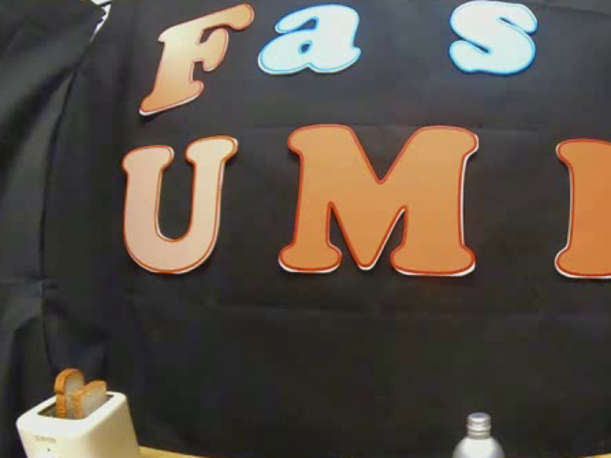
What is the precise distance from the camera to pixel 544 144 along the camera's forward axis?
2.523 ft

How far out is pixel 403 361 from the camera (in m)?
0.77

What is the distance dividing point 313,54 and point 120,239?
24.90 inches

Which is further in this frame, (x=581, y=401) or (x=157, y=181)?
(x=157, y=181)

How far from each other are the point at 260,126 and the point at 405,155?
1.047 ft

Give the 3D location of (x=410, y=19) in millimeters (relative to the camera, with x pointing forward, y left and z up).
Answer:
(899, -187, 547)

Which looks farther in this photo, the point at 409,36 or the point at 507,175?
the point at 409,36

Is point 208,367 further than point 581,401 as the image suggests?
Yes

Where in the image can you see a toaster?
[82,454]

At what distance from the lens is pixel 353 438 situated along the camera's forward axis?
77.6 cm

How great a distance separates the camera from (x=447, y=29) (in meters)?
0.87

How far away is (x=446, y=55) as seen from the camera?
859 mm

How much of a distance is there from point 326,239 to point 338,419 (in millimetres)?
392

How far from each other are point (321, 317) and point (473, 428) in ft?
1.44

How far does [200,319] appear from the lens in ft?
2.98

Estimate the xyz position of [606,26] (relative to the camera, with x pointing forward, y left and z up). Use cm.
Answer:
(78.0, -62.9, 58.6)

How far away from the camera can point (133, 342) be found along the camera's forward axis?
37.70 inches

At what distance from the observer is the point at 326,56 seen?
0.93m
